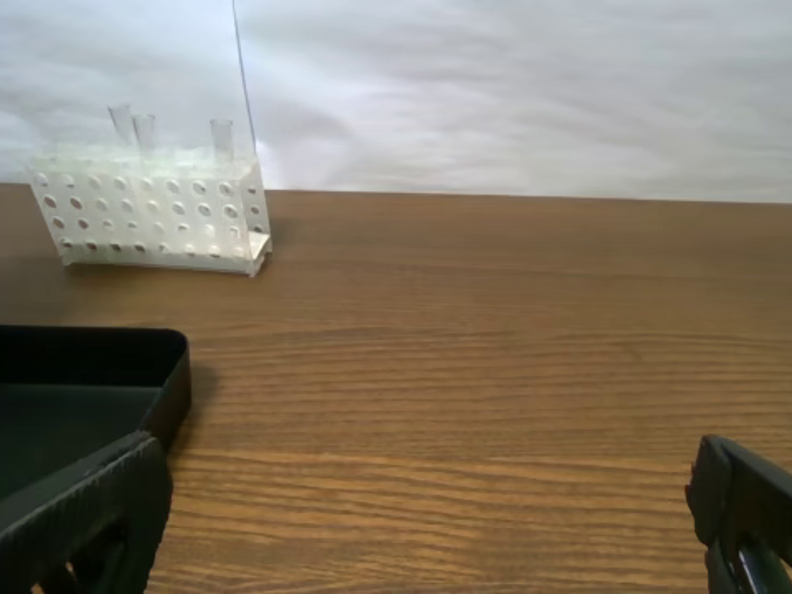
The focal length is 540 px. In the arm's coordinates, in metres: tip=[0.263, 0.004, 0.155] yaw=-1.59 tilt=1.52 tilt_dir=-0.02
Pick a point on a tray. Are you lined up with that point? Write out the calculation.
Tray: pixel (37, 372)
Going straight down, the gripper lands: below the image
Offset right in the image ≈ -0.250 m
Offset up in the image ≈ 0.195 m
Image right, in the arm's axes = (cos(yaw), sin(yaw)) = (cos(-1.59), sin(-1.59)) = (-0.019, -1.000)
Image up, in the arm's axes = (-sin(yaw), cos(yaw)) = (1.000, -0.019)
Move = offset right * image right + offset up * image up = -0.250 * (-0.019, -1.000) + 0.195 * (1.000, -0.019) = (0.200, 0.246) m
New position = tip + move = (0.263, 0.004) + (0.200, 0.246) = (0.463, 0.250) m
Length of the move = sqrt(0.200^2 + 0.246^2) = 0.317 m
Lined up (within 0.02 m)? 0.317 >= 0.02, so no
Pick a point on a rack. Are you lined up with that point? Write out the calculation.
Rack: pixel (150, 210)
Going straight down, the gripper lands: below the image
Offset right in the image ≈ -0.235 m
Offset up in the image ≈ 0.348 m
Image right, in the arm's axes = (cos(yaw), sin(yaw)) = (cos(-1.59), sin(-1.59)) = (-0.019, -1.000)
Image up, in the arm's axes = (-sin(yaw), cos(yaw)) = (1.000, -0.019)
Move = offset right * image right + offset up * image up = -0.235 * (-0.019, -1.000) + 0.348 * (1.000, -0.019) = (0.352, 0.228) m
New position = tip + move = (0.263, 0.004) + (0.352, 0.228) = (0.615, 0.232) m
Length of the move = sqrt(0.352^2 + 0.228^2) = 0.419 m
Lined up (within 0.02 m)? 0.419 >= 0.02, so no
